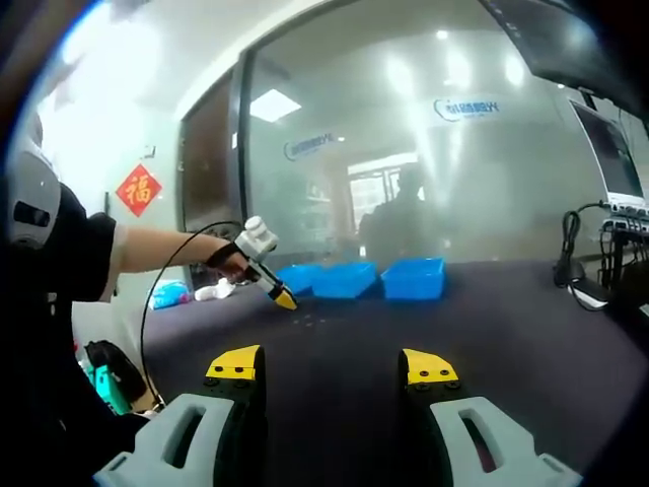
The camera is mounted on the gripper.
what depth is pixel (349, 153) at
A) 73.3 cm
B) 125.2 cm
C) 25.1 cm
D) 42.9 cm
A)

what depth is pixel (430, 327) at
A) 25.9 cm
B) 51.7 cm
A)

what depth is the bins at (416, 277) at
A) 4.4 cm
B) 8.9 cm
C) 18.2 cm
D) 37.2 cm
D)

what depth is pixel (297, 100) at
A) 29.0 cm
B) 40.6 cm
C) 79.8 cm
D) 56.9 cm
C)

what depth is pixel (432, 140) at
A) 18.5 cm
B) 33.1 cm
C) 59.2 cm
C)

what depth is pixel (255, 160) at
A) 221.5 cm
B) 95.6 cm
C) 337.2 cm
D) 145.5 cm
B)

